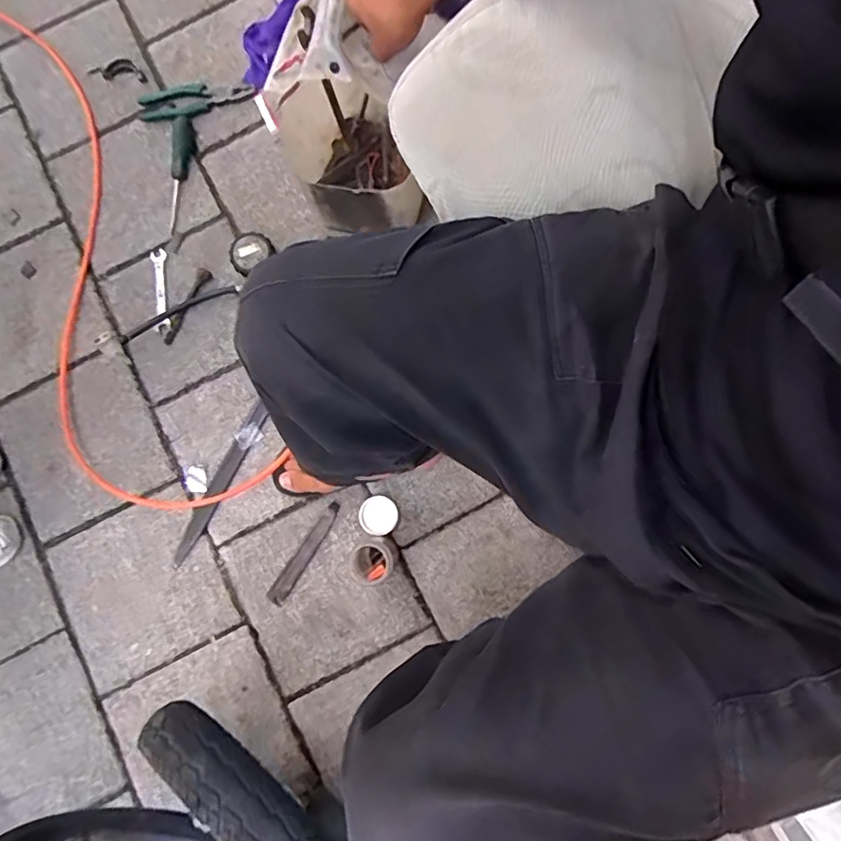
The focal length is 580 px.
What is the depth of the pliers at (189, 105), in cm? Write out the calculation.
Edge pixels: (138, 116), (254, 89)
Physical size across the view ≈ 21.3 cm
Size in pixels = √((254 - 138)² + (116 - 89)²) = 119 px
Depth = focal length × physical size / size in pixels = 580 × 21.3 / 119 = 103.8 cm
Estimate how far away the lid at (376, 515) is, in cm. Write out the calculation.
Edge pixels: (357, 514), (400, 514)
Physical size across the view ≈ 6.4 cm
Size in pixels = 400 - 357 = 43 px
Depth = focal length × physical size / size in pixels = 580 × 6.4 / 43 = 86.3 cm
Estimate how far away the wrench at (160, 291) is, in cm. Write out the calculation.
Edge pixels: (159, 247), (162, 334)
Physical size across the view ≈ 14.5 cm
Size in pixels = √((162 - 159)² + (334 - 247)²) = 87 px
Depth = focal length × physical size / size in pixels = 580 × 14.5 / 87 = 96.7 cm
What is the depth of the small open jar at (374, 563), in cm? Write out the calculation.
Edge pixels: (374, 537), (374, 584)
Physical size across the view ≈ 6.8 cm
Size in pixels = 584 - 537 = 47 px
Depth = focal length × physical size / size in pixels = 580 × 6.8 / 47 = 83.9 cm
